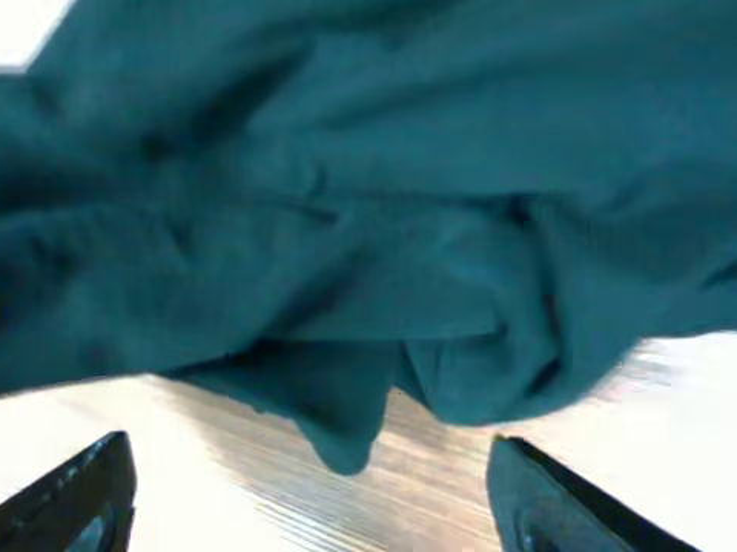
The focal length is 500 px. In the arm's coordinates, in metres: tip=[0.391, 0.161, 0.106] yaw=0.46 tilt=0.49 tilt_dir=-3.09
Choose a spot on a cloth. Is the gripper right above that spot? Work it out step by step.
Cloth: at (301, 204)
Where the gripper would land: (444, 309)
Error right in the picture ≈ -0.065 m
Error up in the picture ≈ 0.034 m
Picture right, in the arm's axes = (cos(yaw), sin(yaw)) = (cos(0.46), sin(0.46)) = (0.896, 0.444)
Picture up, in the arm's axes = (-sin(yaw), cos(yaw)) = (-0.444, 0.896)
Move = error right × picture right + error up × picture up = -0.065 × (0.896, 0.444) + 0.034 × (-0.444, 0.896) = (-0.073, 0.002) m
Target = tip + move = (0.391, 0.161) + (-0.073, 0.002) = (0.318, 0.163) m
Length of the move = √((-0.073)² + 0.002²) = 0.073 m
Lined up (within 0.02 m)? 0.073 ≥ 0.02, so no
